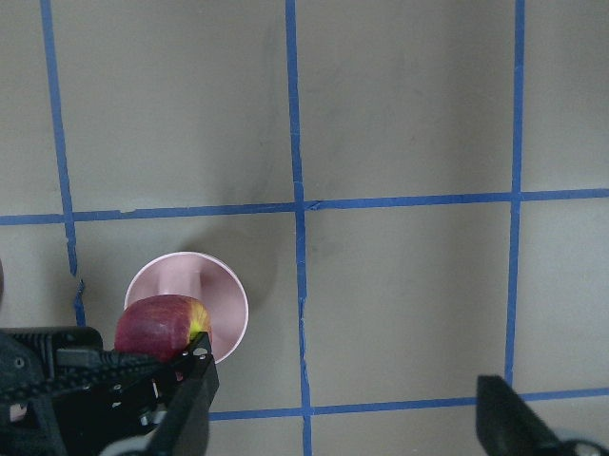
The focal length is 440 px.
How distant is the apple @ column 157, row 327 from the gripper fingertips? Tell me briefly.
21.3 centimetres from the fingertips.
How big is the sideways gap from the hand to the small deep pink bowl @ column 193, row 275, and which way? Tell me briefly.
About 13.1 centimetres left.
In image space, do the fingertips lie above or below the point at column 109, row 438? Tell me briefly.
The fingertips appear above the point at column 109, row 438 in the image.
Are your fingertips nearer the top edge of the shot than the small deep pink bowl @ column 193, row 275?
No.
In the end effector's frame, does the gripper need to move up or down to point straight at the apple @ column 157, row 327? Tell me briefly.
Move the gripper down.
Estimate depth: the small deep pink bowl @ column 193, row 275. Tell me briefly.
Looks like 45.7 centimetres.
